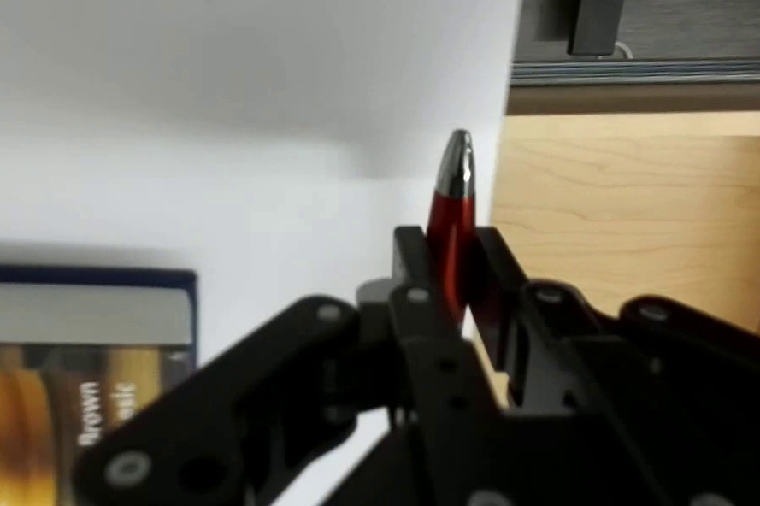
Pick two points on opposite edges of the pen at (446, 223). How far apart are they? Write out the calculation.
Real span ≈ 1.2 cm
Opposite edges: (428, 221), (475, 227)
Apparent span = √((475 - 428)² + (227 - 221)²) = 47 px
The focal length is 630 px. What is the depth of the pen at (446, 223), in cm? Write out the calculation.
Distance = focal length × real span / apparent span = 630 × 1.2 / 47 = 16.1 cm
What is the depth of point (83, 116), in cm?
19.4
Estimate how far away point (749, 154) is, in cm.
39.5
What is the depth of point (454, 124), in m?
0.203
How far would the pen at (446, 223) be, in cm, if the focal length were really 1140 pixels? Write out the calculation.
Distance = focal length × real span / apparent span = 1140 × 1.2 / 47 = 29.1 cm
